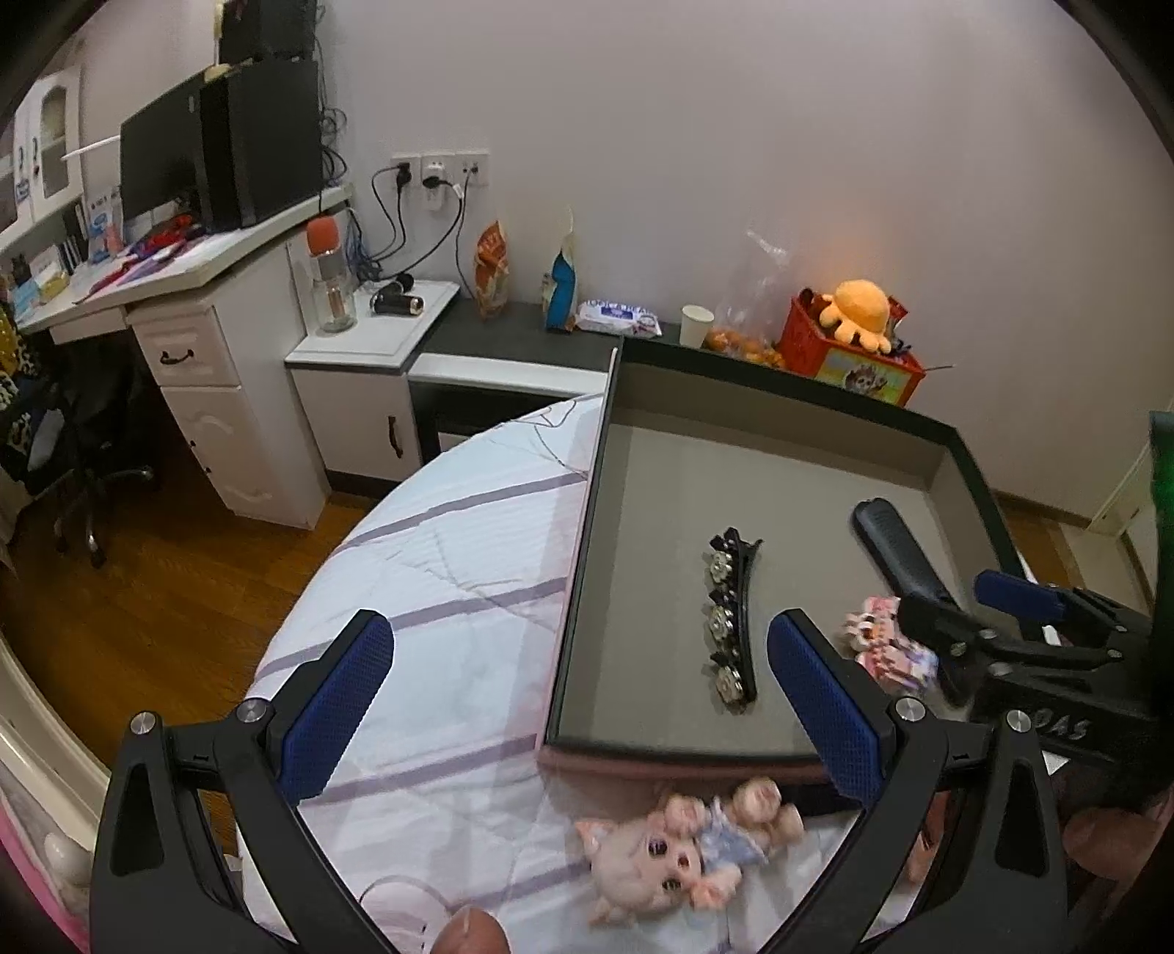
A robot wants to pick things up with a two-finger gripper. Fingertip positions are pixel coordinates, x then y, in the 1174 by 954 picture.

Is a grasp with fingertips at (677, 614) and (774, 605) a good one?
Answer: Yes

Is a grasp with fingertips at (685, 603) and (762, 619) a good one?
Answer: Yes

